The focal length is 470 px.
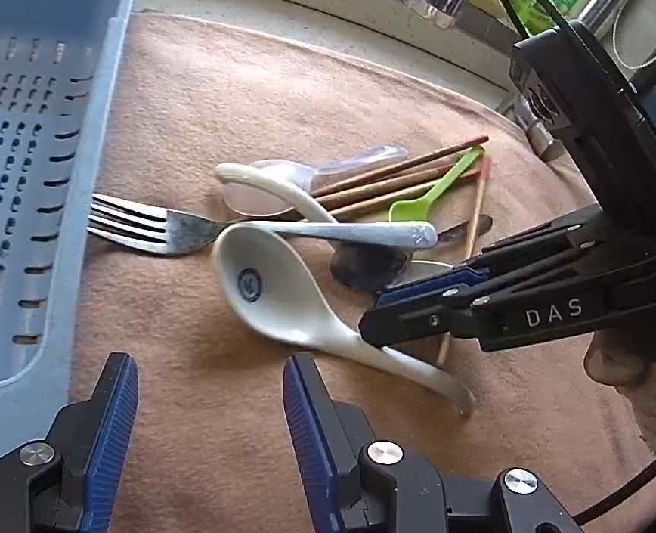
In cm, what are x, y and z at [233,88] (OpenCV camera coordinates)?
(-5.6, -11.2, 27.4)

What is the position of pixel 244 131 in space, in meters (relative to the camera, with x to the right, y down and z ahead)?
(-0.047, -0.079, 0.259)

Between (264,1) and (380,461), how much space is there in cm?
48.3

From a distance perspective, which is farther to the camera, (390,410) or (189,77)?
(189,77)

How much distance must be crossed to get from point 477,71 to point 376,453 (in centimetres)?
62.5

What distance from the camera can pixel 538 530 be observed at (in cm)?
6.7

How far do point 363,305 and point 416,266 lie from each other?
0.039 metres

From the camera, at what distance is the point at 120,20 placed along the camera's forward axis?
0.618 ft

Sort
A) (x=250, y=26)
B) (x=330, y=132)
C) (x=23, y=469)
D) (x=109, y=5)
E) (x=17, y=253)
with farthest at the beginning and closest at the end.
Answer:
(x=250, y=26) → (x=330, y=132) → (x=109, y=5) → (x=17, y=253) → (x=23, y=469)

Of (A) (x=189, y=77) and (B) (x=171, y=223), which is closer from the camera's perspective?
(B) (x=171, y=223)

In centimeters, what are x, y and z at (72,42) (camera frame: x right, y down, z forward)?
(-16.7, -15.5, 25.5)

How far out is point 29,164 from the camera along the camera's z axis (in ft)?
0.694

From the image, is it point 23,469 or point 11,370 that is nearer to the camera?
point 23,469

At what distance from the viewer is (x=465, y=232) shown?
1.030ft

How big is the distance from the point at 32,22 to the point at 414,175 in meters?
0.279

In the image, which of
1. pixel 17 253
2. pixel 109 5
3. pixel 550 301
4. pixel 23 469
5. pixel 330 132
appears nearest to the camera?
pixel 23 469

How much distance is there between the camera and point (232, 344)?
19.3 centimetres

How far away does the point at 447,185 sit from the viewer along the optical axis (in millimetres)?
311

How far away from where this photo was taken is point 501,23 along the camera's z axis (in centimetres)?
53.6

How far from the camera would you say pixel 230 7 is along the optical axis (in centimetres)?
40.3

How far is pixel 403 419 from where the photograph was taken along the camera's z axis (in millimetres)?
217

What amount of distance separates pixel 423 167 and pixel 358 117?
0.058 m

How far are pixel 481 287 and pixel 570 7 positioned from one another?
0.595 metres
